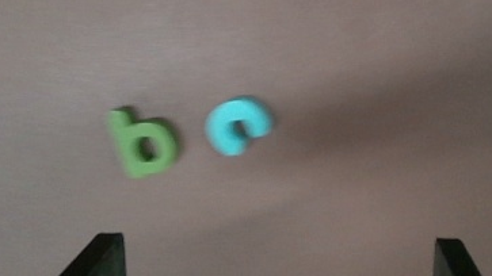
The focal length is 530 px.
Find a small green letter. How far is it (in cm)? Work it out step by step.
Location: (148, 148)
Edges: (117, 147), (170, 129)
Apparent span = √((170 − 117)² + (147 − 129)²) = 56 px
Physical span ≈ 2.5 cm
Distance = focal length × physical span / apparent span = 530 × 2.5 / 56 = 23.7 cm
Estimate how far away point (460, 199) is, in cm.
23.8
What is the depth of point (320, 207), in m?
0.24
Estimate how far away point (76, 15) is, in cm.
23.4
